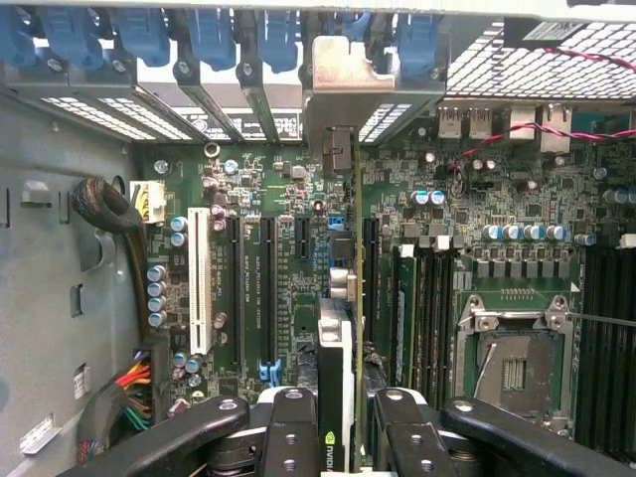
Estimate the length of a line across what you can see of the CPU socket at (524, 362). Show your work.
True span ~ 7.7 cm
Edge pixels: (454, 362), (570, 363)
Span in the image = sqrt((570 - 454)**2 + (363 - 362)**2) = 116 px
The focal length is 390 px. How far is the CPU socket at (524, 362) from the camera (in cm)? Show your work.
Depth = focal length * true span / span in the image = 390 * 7.7 / 116 = 25.9 cm
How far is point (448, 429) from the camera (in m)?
0.092
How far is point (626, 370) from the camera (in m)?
0.252
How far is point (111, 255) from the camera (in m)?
0.203
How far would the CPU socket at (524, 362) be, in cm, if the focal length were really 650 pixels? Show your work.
Depth = focal length * true span / span in the image = 650 * 7.7 / 116 = 43.1 cm
